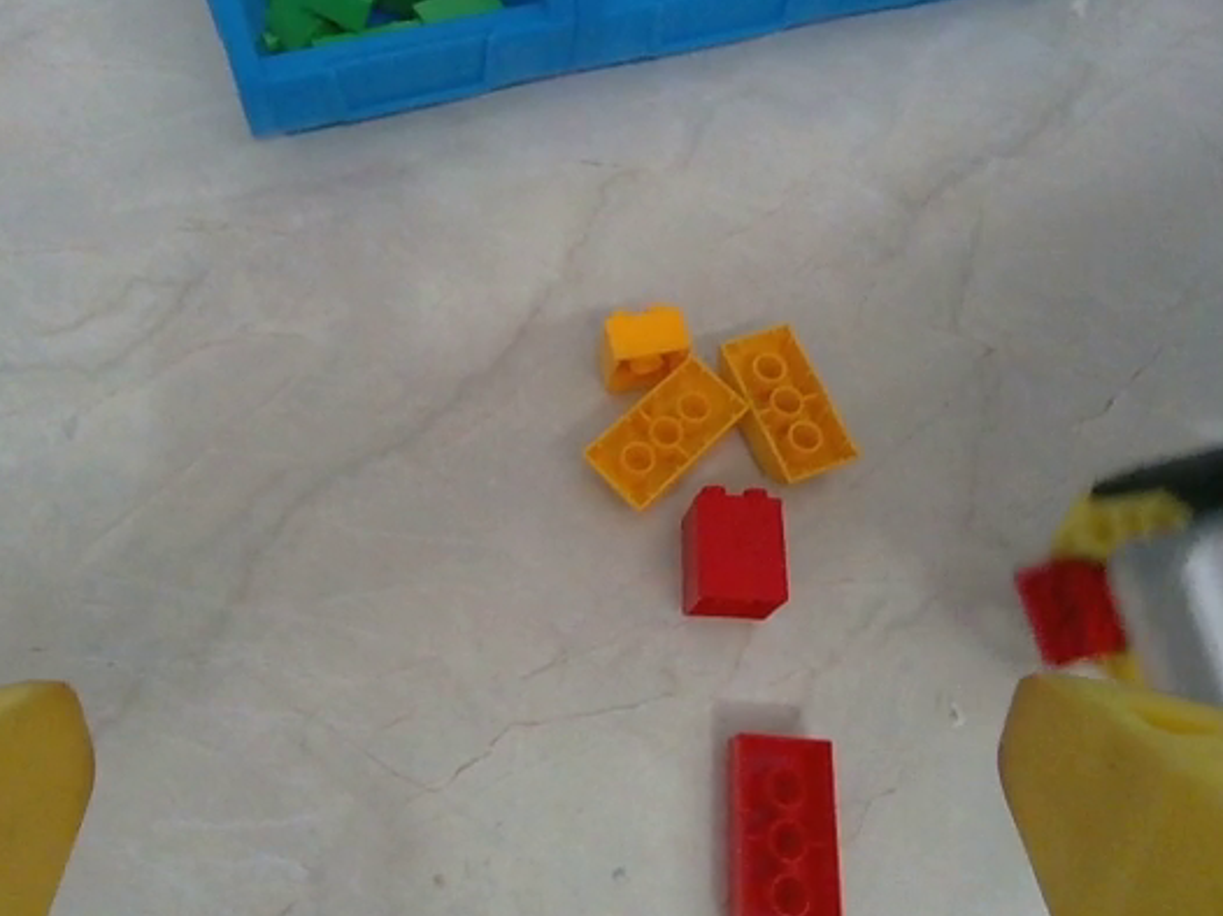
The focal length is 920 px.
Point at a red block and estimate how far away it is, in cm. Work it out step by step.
Location: (733, 549)
Edges: (734, 494), (734, 617)
Size in the image = 617 - 494 = 123 px
Physical size ≈ 4.4 cm
Distance from the camera = focal length * physical size / size in the image = 920 * 4.4 / 123 = 32.9 cm
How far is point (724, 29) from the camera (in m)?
0.449
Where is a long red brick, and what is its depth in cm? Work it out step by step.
Location: (782, 863)
Edges: (723, 838), (837, 834)
Size in the image = sqrt((837 - 723)^2 + (838 - 834)^2) = 114 px
Physical size ≈ 3.7 cm
Distance from the camera = focal length * physical size / size in the image = 920 * 3.7 / 114 = 29.9 cm
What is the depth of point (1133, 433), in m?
0.388
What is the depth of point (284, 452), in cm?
37.0
